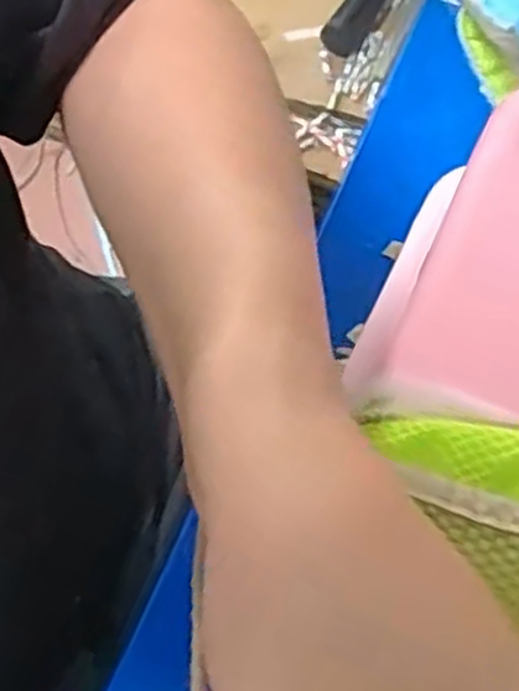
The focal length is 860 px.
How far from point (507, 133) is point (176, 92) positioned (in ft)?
0.449

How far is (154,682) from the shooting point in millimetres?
378

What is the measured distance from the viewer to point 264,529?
0.186m

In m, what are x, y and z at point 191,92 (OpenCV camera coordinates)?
(-0.024, -0.088, 0.287)

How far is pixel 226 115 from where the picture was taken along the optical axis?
28.1 centimetres

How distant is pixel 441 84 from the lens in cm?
51.7

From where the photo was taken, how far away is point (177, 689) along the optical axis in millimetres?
375

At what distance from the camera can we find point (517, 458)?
0.253 meters

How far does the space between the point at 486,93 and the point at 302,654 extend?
41.2cm

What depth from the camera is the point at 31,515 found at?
404 millimetres

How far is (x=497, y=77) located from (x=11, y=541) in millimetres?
377

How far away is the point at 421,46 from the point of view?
21.07 inches

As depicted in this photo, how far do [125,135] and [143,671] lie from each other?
22.6 cm

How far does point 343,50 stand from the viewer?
54.5 centimetres

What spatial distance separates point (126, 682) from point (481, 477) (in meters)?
0.199

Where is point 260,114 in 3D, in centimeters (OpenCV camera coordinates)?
(0.0, -8.0, 28.8)

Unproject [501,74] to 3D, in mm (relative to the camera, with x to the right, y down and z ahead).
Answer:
(150, -168, 510)

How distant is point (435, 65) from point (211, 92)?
0.284 meters
